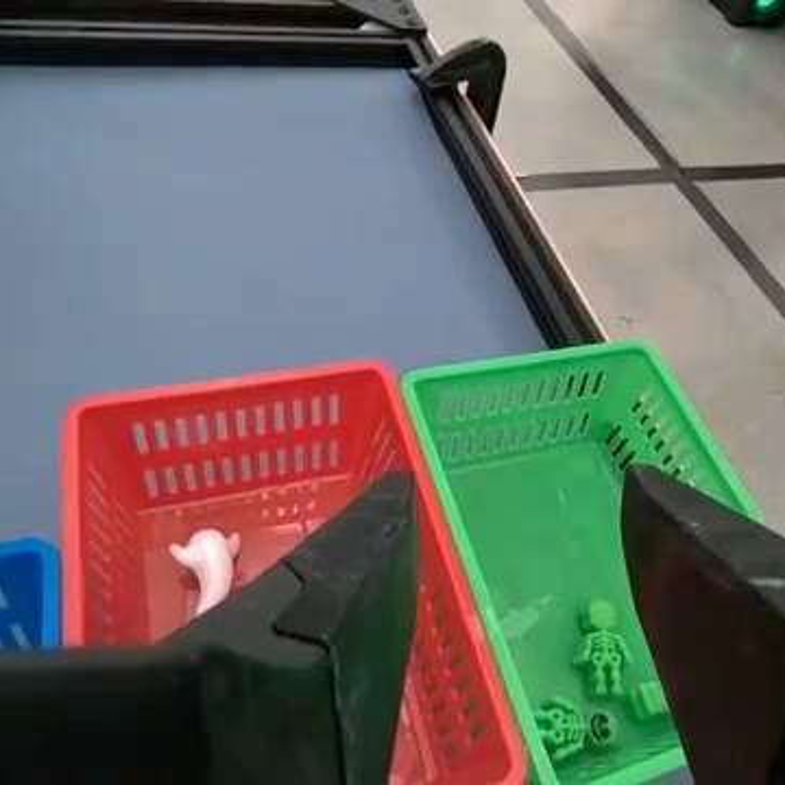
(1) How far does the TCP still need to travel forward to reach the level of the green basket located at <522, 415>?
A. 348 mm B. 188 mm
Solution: B
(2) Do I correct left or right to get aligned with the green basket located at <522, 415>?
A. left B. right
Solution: B
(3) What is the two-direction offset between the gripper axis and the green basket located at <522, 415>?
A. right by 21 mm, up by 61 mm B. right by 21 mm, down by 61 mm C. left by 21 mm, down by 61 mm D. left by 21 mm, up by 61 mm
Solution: B
